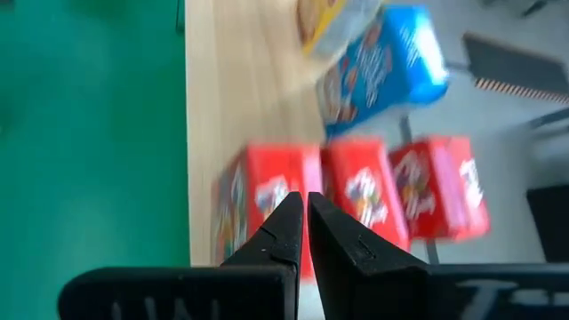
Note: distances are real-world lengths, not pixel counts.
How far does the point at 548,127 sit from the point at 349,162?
314.1cm

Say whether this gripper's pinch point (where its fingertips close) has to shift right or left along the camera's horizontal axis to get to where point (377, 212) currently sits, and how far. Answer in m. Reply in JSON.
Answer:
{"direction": "right", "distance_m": 0.043}

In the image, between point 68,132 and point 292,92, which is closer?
point 292,92

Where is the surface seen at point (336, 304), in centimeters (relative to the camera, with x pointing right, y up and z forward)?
(1.4, -3.6, 7.1)

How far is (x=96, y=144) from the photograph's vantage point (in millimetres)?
360

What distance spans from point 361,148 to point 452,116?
2.125m

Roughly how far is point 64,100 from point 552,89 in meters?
3.513

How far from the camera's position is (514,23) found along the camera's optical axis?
263.2 cm

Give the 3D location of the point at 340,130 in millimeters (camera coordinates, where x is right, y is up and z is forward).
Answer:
(58, 28, 291)

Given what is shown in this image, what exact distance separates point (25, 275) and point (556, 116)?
10.553 ft

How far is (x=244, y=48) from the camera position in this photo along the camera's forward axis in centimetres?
30.7

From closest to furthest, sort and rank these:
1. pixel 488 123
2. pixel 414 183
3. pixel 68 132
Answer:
pixel 414 183, pixel 68 132, pixel 488 123

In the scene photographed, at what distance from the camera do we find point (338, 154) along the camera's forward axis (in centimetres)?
16.9

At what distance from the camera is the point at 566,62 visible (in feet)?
9.142

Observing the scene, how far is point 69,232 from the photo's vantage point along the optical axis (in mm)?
326

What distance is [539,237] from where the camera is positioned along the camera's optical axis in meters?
1.939

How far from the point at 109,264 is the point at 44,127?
0.182m

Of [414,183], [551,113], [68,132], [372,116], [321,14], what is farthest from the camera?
[551,113]

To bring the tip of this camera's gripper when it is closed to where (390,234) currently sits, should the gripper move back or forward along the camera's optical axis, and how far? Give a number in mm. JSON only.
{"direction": "forward", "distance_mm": 53}

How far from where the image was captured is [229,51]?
11.81 inches

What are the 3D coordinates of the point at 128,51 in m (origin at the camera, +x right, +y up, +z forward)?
(-0.217, 0.151, 0.406)

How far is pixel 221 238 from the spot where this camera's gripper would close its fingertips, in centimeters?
11.2

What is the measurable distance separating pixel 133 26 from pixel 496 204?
2.241 metres

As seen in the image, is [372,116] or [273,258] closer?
[273,258]

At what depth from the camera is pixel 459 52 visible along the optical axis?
2185mm

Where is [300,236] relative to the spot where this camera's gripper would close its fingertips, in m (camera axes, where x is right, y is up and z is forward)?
(-0.006, -0.001, -0.037)

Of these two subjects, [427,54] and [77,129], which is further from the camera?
[77,129]
